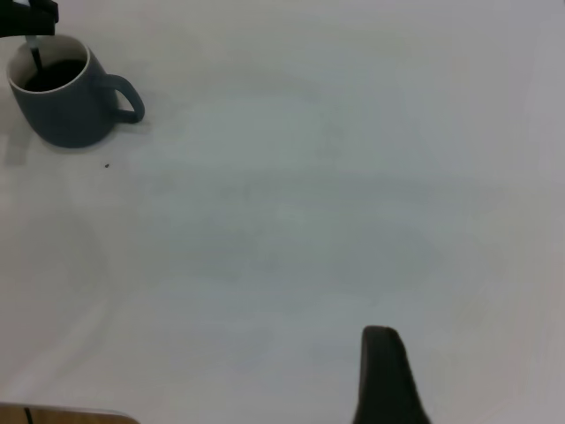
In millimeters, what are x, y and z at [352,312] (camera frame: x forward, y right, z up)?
(486, 68, -87)

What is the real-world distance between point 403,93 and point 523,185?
0.17 meters

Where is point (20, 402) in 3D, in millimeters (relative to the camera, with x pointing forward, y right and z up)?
(447, -212, -153)

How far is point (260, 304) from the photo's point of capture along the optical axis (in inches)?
19.28

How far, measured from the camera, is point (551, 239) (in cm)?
52.3

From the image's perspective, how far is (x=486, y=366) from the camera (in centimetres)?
46.2

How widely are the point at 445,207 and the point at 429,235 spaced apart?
38 mm

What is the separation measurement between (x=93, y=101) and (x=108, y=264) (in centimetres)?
16.9

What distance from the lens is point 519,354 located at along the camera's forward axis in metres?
0.47

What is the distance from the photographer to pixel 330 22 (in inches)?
26.61

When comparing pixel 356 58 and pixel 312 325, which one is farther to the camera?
pixel 356 58

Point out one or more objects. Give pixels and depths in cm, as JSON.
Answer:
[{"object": "cup", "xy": [61, 120], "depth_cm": 54.4}]

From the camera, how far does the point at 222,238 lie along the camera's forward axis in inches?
20.61

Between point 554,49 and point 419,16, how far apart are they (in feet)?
0.54

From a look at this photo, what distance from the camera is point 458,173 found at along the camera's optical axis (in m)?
0.56

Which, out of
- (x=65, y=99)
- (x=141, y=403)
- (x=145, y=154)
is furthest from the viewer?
(x=145, y=154)

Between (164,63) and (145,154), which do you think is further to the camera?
(164,63)

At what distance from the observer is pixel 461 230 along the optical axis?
52.8cm
